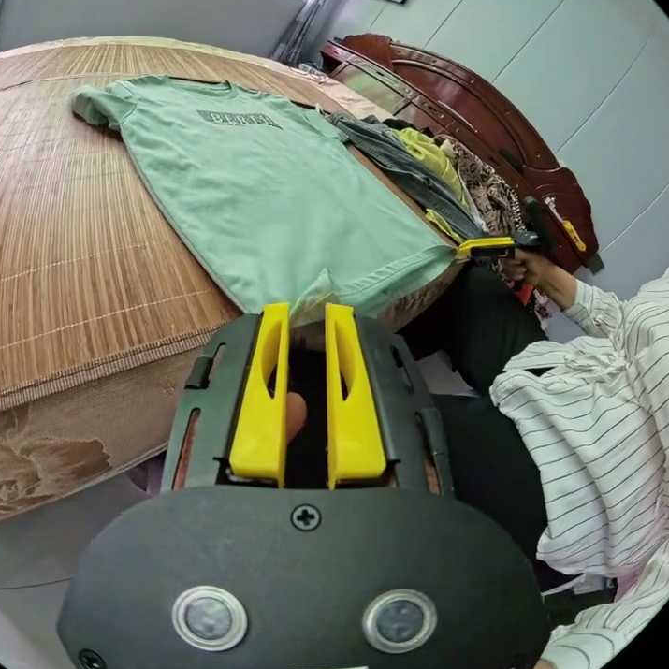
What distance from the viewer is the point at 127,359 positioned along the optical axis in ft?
0.562

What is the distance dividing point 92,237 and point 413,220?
677 mm

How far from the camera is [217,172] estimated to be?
1.084ft

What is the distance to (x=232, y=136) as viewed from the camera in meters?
0.418

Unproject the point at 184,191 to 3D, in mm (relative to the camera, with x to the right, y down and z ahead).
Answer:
(-195, -187, 278)

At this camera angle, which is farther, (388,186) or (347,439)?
(388,186)

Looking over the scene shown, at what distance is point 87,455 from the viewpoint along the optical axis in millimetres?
165

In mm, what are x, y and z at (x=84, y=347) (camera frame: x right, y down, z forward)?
(-201, 16, 153)

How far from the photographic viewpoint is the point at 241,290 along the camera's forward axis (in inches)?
10.14

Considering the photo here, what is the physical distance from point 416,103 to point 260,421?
2.008m

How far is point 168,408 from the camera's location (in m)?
0.227

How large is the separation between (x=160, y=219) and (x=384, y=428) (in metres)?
0.316

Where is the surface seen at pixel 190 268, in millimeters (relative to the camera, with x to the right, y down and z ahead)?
(-148, -67, 240)

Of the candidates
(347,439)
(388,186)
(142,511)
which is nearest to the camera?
(142,511)

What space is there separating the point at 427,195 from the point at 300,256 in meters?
0.622

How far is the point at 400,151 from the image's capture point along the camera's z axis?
0.727m

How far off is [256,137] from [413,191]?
20.16 inches

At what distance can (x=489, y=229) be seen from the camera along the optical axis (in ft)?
2.701

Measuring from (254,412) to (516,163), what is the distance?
6.114ft

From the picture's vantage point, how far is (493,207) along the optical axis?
82.0cm

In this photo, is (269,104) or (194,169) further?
(269,104)

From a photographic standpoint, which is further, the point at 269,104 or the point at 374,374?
the point at 269,104

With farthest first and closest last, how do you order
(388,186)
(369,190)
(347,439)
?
1. (388,186)
2. (369,190)
3. (347,439)
